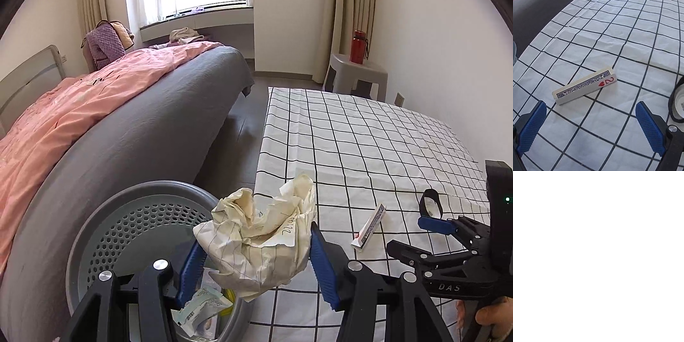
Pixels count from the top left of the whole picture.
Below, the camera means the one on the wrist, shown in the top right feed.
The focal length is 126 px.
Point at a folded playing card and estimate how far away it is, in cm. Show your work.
Position in the image: (585, 88)
Opposite edges: (554, 99), (614, 73)
Span in pixels = √((614 − 554)² + (99 − 73)²) = 65 px
True span ≈ 8.4 cm
Distance from the camera = focal length × true span ÷ span in pixels = 126 × 8.4 ÷ 65 = 16.3 cm
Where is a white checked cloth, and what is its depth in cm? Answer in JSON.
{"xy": [652, 23], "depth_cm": 22.2}
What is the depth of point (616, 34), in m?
0.219
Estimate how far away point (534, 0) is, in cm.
45.7
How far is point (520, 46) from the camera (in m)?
0.466
